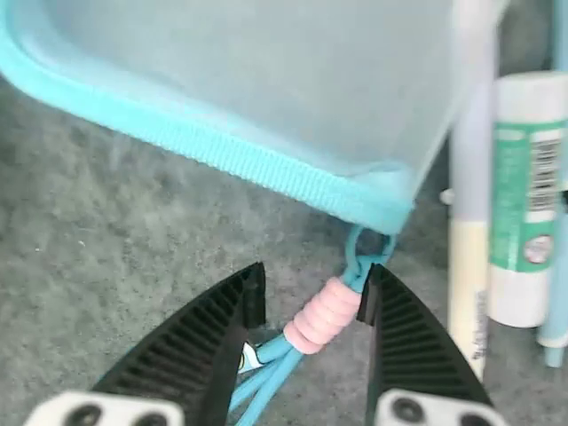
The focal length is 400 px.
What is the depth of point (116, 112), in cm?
11.5
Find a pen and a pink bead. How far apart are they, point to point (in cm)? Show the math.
Pen: at (467, 265), depth ≈ 13.4 cm
Pink bead: at (321, 318), depth ≈ 14.6 cm
Offset in the image plane ≈ 5.2 cm
Depth offset = 14.6 - 13.4 = 1.2 cm
Total distance = √(offset in the image plane² + depth offset²) = √(5.2² + 1.2²) = 5.3 cm
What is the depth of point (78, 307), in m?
0.155
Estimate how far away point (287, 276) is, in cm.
15.0
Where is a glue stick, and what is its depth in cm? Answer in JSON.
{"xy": [524, 194], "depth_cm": 12.1}
